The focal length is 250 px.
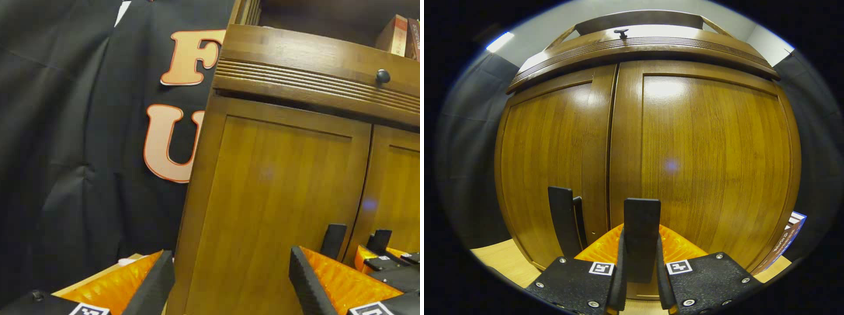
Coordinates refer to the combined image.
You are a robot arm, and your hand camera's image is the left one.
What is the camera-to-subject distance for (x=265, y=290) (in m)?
0.37

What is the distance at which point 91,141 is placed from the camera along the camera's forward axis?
46.71 inches

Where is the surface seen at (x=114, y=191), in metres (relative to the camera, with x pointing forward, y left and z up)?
(1.203, 0.492, -0.202)

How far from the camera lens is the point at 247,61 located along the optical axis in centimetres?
38.2

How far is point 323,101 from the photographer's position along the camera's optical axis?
0.36m

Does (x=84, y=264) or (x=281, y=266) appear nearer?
(x=281, y=266)

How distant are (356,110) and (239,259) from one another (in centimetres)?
33.5

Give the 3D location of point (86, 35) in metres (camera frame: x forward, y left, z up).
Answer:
(1.071, 0.689, 0.728)

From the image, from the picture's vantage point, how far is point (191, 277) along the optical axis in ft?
1.27

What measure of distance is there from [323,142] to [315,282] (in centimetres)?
30.1

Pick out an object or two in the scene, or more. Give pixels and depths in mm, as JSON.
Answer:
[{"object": "wooden shoe cabinet", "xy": [278, 90], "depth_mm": 371}, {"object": "round knob", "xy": [382, 77], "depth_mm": 324}]

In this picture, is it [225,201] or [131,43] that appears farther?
[131,43]

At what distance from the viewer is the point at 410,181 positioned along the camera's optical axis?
30.1 centimetres

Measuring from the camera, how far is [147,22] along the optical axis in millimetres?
1194

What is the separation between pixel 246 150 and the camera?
1.247 ft

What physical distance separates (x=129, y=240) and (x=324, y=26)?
4.781 feet

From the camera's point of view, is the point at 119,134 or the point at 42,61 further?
the point at 119,134

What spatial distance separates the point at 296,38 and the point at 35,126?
3.525ft
